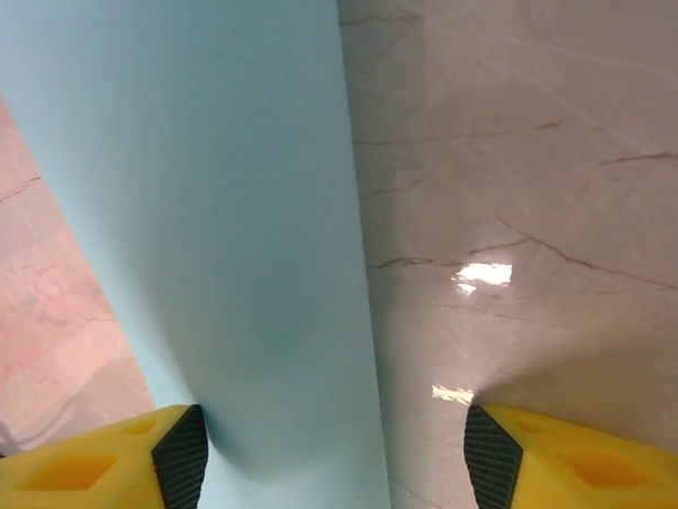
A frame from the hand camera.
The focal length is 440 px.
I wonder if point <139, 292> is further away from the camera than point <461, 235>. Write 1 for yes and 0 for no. 1
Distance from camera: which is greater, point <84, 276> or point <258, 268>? Point <84, 276>.
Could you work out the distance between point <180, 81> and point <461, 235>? About 5.3 cm.
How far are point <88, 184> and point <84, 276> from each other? About 6.7 cm.
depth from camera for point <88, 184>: About 9.3 cm.
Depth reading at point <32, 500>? About 5.6 cm.
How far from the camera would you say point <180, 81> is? About 7.2 cm.
